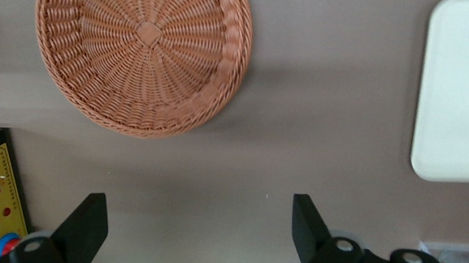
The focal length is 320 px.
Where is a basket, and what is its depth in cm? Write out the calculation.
Position in the image: (144, 22)
Edges: (36, 24), (250, 24)
Size in the image = 250 - 36 = 214 px
True size ~ 29.1 cm
Distance = focal length * true size / size in the image = 320 * 29.1 / 214 = 43.5 cm
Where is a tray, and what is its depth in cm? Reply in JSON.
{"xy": [454, 101], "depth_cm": 44.4}
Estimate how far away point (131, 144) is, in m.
0.526
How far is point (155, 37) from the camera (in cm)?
46.0
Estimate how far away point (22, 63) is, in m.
0.508
